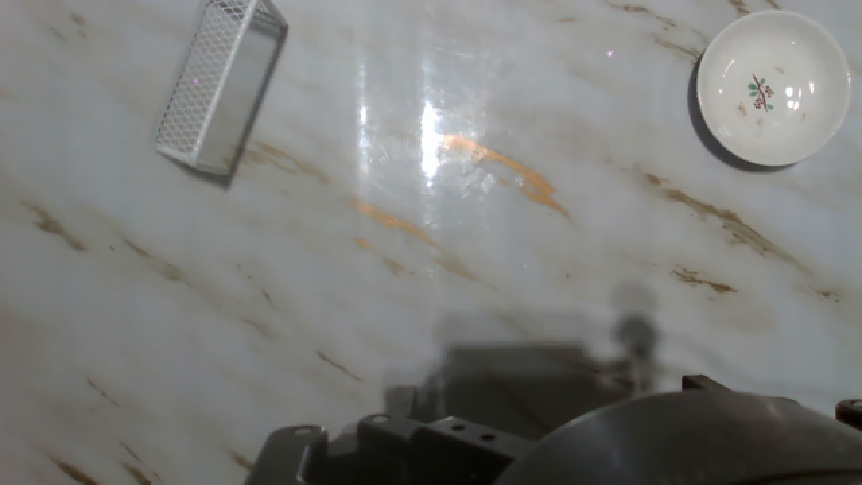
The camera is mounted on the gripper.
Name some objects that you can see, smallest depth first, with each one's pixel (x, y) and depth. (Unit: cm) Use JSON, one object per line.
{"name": "white metal mesh basket", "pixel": [193, 130], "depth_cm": 37.0}
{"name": "white ceramic bowl", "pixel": [773, 88], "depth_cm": 41.8}

